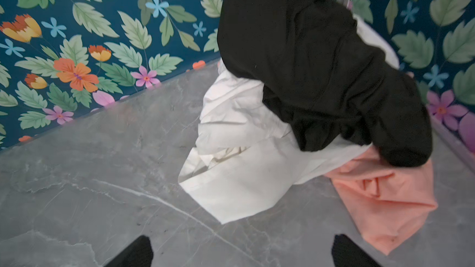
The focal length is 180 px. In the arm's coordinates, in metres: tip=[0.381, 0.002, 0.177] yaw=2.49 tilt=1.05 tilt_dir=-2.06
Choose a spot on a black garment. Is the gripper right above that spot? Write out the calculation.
Black garment: at (290, 43)
Spot straight below the gripper: (274, 253)
Error right in the image ~ 0.053 m
Error up in the image ~ 0.200 m
Image right, in the arm's axes = (cos(yaw), sin(yaw)) = (cos(2.49), sin(2.49)) = (-0.795, 0.606)
Image up, in the arm's axes = (-sin(yaw), cos(yaw)) = (-0.606, -0.795)
Move = error right * image right + error up * image up = 0.053 * (-0.795, 0.606) + 0.200 * (-0.606, -0.795) = (-0.163, -0.127) m
Target = tip + move = (0.381, 0.002) + (-0.163, -0.127) = (0.218, -0.125) m
Length of the move = sqrt((-0.163)**2 + (-0.127)**2) = 0.207 m
Lined up (within 0.02 m)? 0.207 >= 0.02, so no
